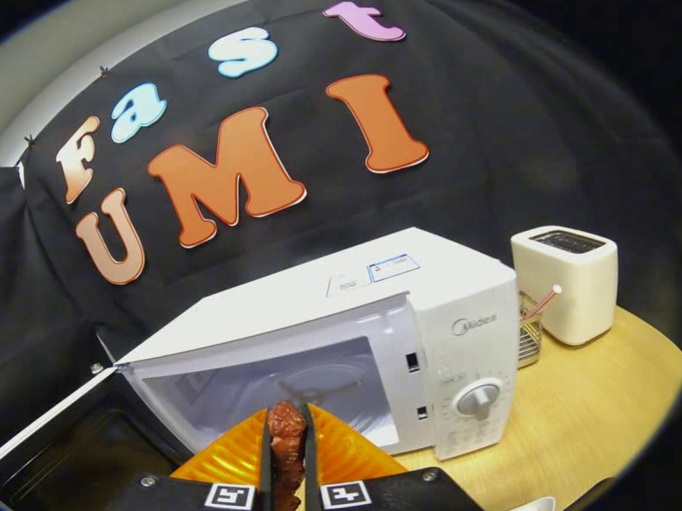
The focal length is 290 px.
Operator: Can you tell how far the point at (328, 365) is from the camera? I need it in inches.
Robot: 17.7 in
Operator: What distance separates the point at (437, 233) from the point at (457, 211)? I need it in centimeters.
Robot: 7.4 cm
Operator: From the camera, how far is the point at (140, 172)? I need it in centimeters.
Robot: 54.2 cm
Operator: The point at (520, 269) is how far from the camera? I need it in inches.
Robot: 16.7 in
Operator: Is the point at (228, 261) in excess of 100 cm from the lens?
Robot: No
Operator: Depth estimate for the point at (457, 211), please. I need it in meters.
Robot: 0.571 m
